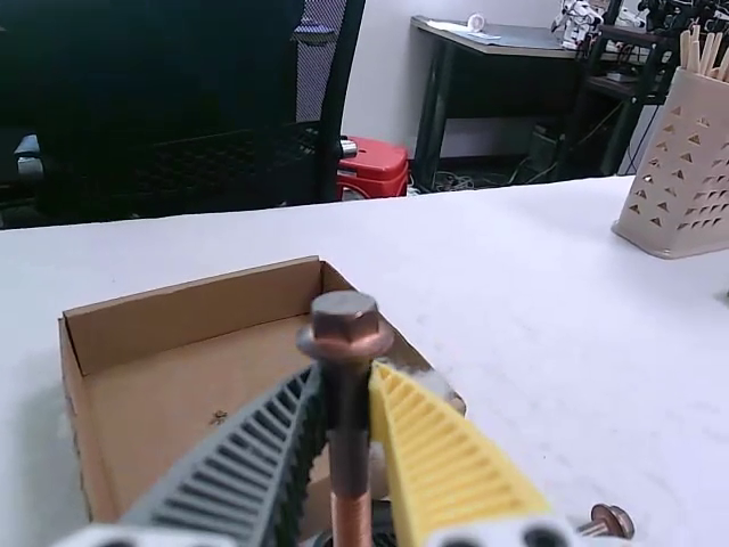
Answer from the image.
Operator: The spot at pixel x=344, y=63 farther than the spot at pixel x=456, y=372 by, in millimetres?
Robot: 460 millimeters
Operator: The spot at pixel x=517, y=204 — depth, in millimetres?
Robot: 549 millimeters
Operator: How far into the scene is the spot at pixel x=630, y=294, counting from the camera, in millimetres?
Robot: 416 millimeters
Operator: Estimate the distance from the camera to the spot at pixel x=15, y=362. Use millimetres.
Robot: 289 millimeters
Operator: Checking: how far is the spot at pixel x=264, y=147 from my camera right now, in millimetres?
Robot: 784 millimeters
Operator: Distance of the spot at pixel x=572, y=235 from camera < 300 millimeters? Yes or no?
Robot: no
